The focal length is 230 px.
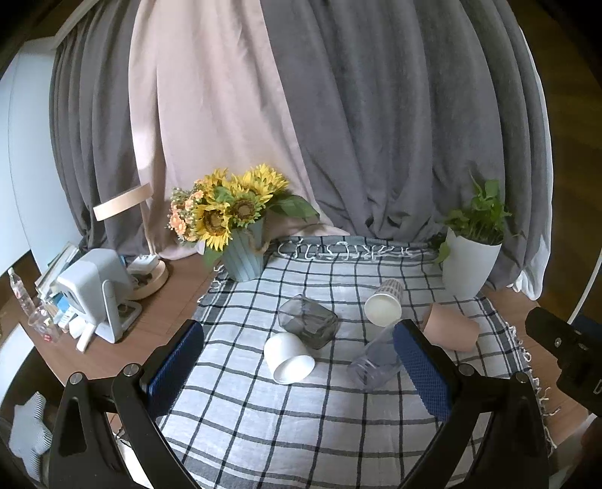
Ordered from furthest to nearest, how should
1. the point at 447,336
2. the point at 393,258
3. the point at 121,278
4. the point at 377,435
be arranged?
the point at 393,258, the point at 121,278, the point at 447,336, the point at 377,435

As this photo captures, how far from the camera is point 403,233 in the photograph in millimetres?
570

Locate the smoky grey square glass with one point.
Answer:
(309, 320)

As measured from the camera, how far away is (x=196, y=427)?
252 millimetres

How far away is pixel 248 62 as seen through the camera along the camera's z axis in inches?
15.66

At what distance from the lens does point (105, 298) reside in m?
0.36

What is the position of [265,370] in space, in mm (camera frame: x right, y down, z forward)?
(-55, 193, 350)

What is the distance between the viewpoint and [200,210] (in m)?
0.40

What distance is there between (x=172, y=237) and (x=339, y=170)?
0.60 meters

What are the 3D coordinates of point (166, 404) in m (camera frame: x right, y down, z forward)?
(-0.049, 0.056, 0.063)

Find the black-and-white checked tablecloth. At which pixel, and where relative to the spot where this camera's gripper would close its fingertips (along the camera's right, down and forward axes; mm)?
[301, 421], offset (5, 202, 138)

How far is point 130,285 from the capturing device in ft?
1.45

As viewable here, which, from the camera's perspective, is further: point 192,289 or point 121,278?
point 192,289

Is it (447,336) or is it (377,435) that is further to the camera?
(447,336)

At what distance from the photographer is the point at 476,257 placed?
1.213 ft

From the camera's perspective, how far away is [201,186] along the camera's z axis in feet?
1.38

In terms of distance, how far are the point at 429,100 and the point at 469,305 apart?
1.521ft

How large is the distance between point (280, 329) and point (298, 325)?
59 mm

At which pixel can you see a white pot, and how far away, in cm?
[468,263], 38.8 cm

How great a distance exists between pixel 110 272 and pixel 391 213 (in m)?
0.70

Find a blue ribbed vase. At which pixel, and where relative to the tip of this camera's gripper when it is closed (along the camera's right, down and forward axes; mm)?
(243, 259), offset (-127, -26, 404)
